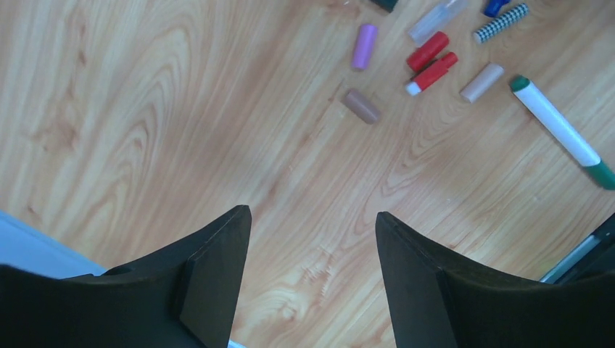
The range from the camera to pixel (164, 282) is 67 mm.
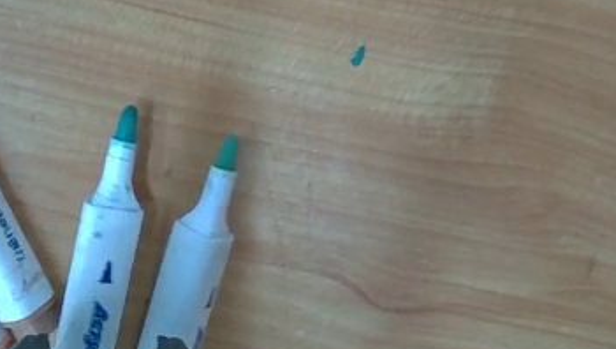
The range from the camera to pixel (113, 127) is 154 mm.
